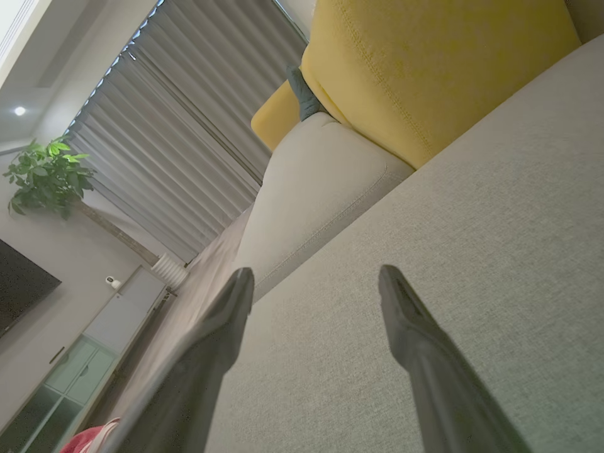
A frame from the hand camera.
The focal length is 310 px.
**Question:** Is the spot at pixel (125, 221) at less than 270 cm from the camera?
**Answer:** No.

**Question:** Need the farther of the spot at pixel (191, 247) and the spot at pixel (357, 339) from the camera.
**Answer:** spot at pixel (191, 247)

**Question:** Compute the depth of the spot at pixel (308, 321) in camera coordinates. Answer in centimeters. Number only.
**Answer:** 33

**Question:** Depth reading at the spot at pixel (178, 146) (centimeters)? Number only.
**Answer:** 382

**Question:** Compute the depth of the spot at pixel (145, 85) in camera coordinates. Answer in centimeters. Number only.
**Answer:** 358

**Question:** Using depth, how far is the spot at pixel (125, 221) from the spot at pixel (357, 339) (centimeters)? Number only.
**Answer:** 437

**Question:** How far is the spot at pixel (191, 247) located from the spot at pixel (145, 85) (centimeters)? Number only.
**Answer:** 200

